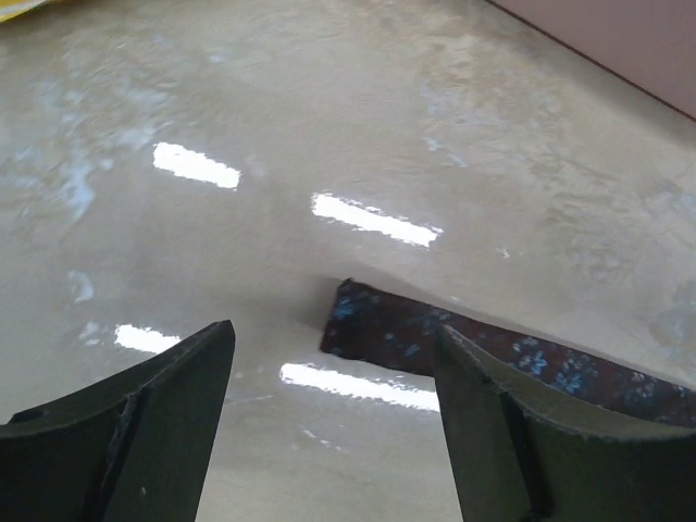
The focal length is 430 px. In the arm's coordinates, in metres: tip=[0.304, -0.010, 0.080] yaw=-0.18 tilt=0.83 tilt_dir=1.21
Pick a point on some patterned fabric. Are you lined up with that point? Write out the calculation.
Patterned fabric: pixel (383, 328)
Spot straight below the gripper: (310, 308)
Gap right in the image ≈ 0.031 m
Gap up in the image ≈ -0.008 m
Image right, in the arm's axes = (cos(yaw), sin(yaw)) = (cos(-0.18), sin(-0.18)) = (0.984, -0.179)
Image up, in the arm's axes = (-sin(yaw), cos(yaw)) = (0.179, 0.984)
Move = gap right · image right + gap up · image up = 0.031 · (0.984, -0.179) + (-0.008) · (0.179, 0.984) = (0.029, -0.013) m
Goal = tip + move = (0.304, -0.010) + (0.029, -0.013) = (0.333, -0.023) m
Distance to move = √(0.029² + (-0.013)²) = 0.032 m
Lined up (within 0.02 m)? 0.032 ≥ 0.02, so no
